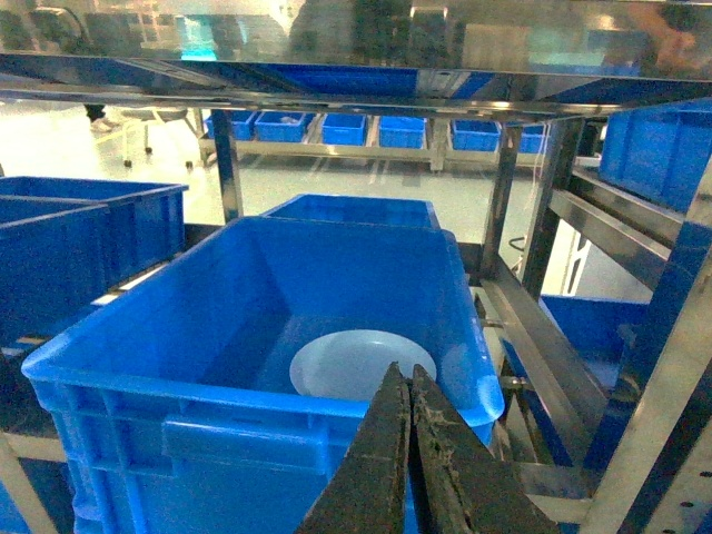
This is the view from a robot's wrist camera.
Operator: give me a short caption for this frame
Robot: White oval item in a blue tote
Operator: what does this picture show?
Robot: A wrist or gripper camera view of a blue plastic bin holding a smooth white oval object, with metal framing around it, more blue bins nearby and a dark pointed tool coming in from the bottom.
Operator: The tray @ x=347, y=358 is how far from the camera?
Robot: 61.8cm
